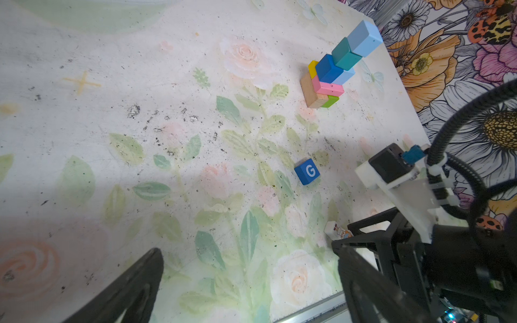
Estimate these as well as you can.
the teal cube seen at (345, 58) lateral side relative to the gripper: right
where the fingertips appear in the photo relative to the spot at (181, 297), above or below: above
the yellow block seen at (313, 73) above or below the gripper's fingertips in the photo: above
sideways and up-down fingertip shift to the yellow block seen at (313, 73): 118 mm to the right, 64 mm up
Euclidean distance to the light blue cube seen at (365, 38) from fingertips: 313 mm
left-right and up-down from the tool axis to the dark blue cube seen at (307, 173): 89 mm to the right, 62 mm down
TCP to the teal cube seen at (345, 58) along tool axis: 263 mm
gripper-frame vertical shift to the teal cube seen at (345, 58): 87 mm up
